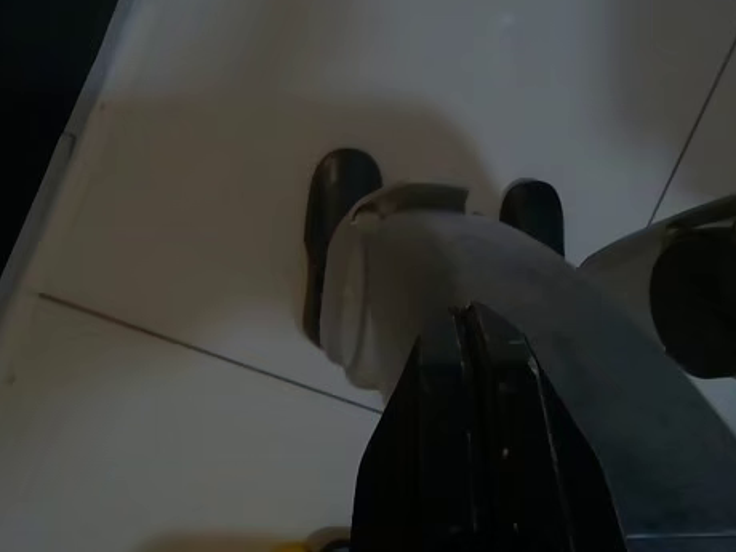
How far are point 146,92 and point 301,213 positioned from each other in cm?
16.6

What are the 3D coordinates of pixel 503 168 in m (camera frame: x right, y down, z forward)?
(0.137, -0.109, 0.634)

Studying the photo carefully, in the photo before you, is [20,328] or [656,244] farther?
[20,328]

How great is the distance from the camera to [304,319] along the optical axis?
62.1 cm

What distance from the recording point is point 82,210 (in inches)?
21.94

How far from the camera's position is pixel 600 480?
0.240ft

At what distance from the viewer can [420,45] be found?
592mm

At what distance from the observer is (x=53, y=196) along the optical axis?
1.797ft

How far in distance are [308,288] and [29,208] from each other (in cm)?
24.0

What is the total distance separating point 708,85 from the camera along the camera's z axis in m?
0.672

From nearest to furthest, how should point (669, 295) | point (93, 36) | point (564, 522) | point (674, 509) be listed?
point (564, 522) < point (674, 509) < point (669, 295) < point (93, 36)

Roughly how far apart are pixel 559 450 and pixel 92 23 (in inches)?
21.33

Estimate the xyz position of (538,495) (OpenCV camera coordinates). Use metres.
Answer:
(0.019, 0.024, 0.069)

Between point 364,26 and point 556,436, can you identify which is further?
point 364,26

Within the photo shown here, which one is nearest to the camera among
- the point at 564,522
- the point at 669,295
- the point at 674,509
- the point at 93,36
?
the point at 564,522

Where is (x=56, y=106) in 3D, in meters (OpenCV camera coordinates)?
(-0.246, -0.135, 0.523)

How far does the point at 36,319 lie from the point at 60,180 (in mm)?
120

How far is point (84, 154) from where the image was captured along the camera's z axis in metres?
0.550

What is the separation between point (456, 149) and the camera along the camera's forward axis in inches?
24.42

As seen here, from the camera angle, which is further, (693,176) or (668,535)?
(693,176)

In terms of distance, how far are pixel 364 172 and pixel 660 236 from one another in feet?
1.004

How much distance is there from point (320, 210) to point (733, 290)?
37.4 cm

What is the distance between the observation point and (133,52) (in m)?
0.543
